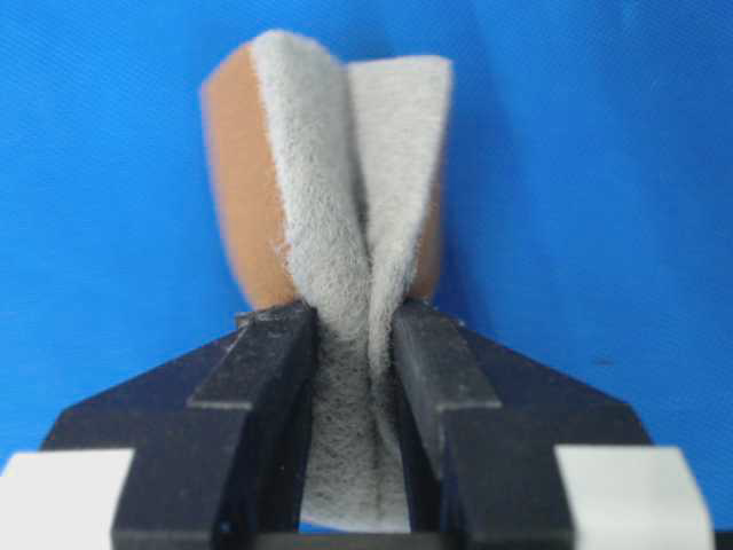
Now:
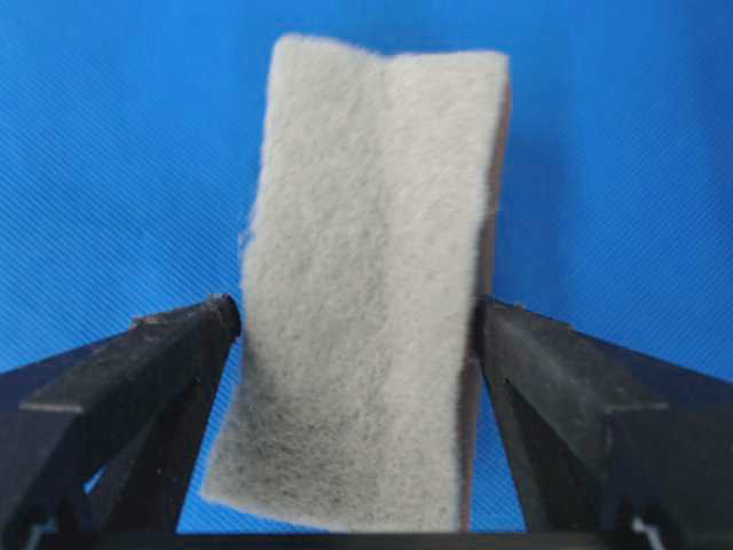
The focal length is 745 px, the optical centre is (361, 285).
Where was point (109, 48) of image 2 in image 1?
out of view
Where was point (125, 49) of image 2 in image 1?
out of view
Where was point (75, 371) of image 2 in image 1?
on the gripper
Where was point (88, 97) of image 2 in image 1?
out of view
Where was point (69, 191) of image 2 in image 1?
out of view
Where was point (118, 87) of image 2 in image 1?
out of view
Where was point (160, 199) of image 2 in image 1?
out of view
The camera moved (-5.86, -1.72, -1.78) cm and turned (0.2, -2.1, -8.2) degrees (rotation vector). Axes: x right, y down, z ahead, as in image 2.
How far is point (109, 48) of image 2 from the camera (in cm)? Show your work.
Same point in image 1: out of view, so can't triangulate
Estimated depth ≈ 19.8 cm
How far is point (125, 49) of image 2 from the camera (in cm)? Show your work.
Same point in image 1: out of view, so can't triangulate
Estimated depth ≈ 19.8 cm
